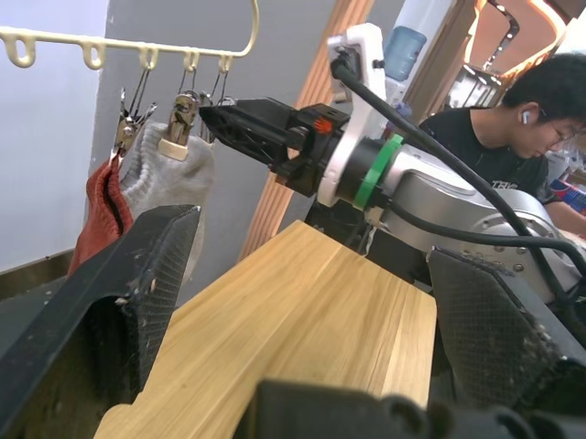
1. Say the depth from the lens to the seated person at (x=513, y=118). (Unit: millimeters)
868 mm
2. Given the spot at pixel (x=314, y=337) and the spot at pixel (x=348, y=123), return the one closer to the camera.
The spot at pixel (x=348, y=123)
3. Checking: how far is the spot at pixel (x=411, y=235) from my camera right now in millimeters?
253 mm
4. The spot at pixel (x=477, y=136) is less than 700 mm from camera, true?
Nope
